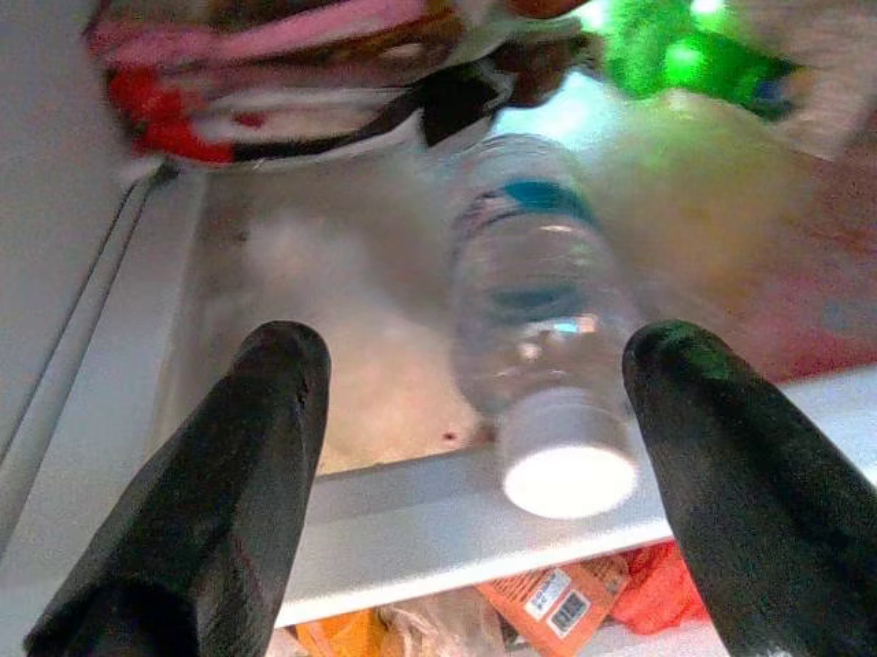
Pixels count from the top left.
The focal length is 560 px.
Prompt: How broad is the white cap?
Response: For the white cap, the width is 2.6cm.

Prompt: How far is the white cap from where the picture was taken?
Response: The white cap sits 10.7cm from the camera.

